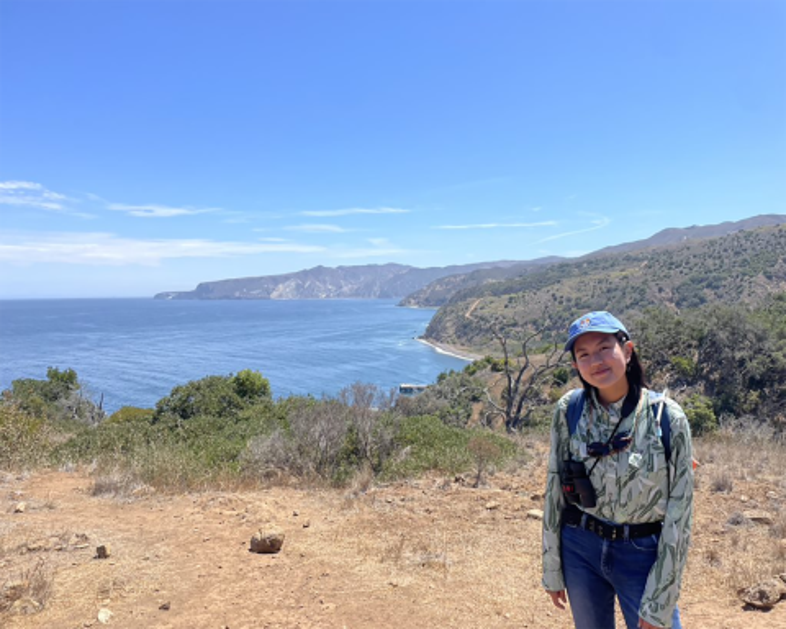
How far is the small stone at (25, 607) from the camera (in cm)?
322.7
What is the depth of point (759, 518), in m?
4.840
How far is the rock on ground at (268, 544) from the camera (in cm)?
424.2
